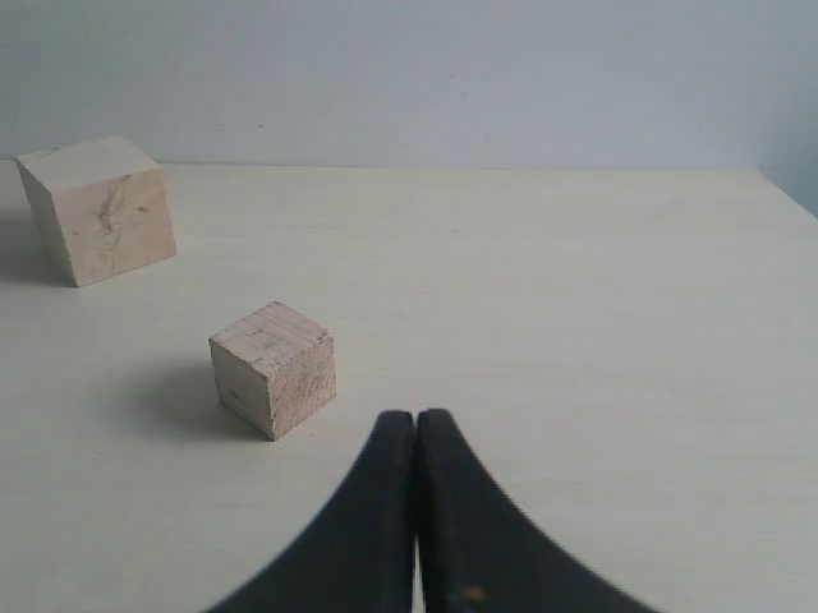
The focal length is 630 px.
**How wide is the medium pale bare-wood cube at 95,192 from the gripper's point of view? Answer in a sentence.**
In reality, the medium pale bare-wood cube at 95,192 is 0.099 metres wide.

